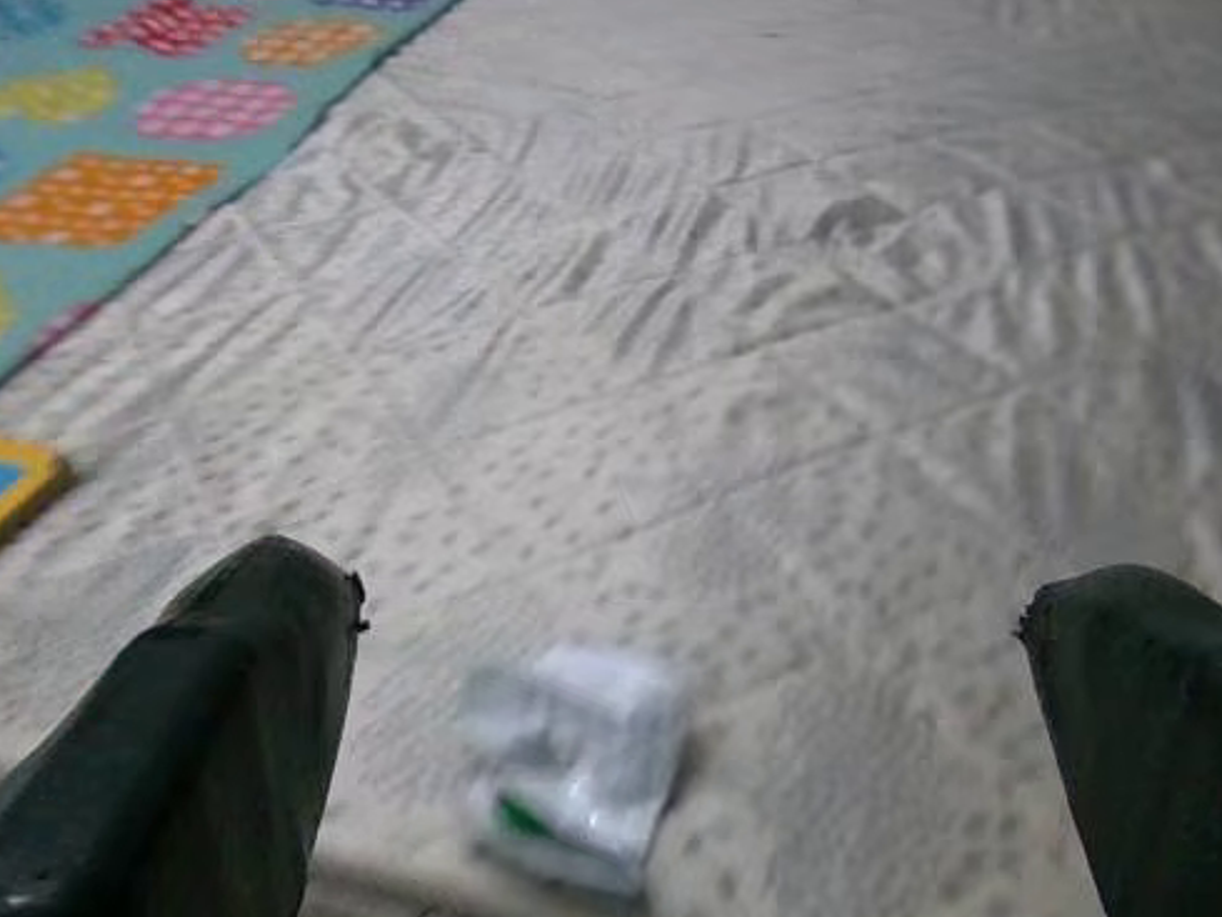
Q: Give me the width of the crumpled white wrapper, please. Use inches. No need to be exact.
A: approximately 3 in
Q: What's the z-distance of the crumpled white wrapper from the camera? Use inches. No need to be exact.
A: approximately 13 in
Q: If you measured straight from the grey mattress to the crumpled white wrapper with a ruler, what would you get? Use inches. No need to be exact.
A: approximately 10 in
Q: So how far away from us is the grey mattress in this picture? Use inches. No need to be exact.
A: approximately 19 in
